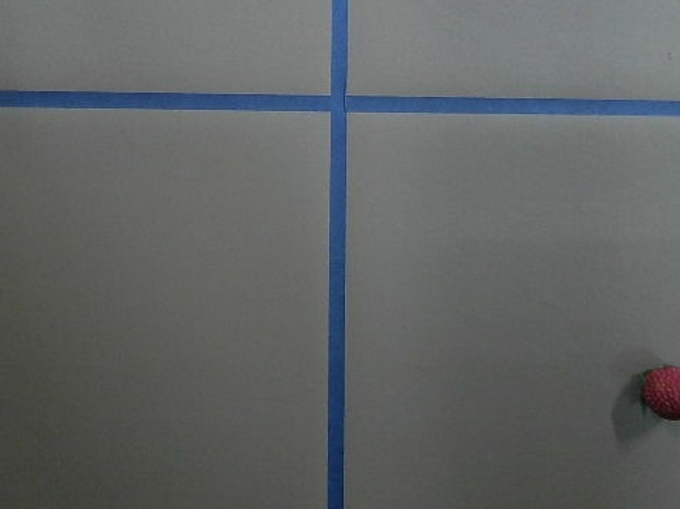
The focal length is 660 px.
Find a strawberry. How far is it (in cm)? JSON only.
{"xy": [672, 392], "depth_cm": 37.8}
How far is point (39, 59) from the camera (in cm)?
39.5
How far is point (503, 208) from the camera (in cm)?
40.5
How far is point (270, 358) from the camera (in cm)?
39.6
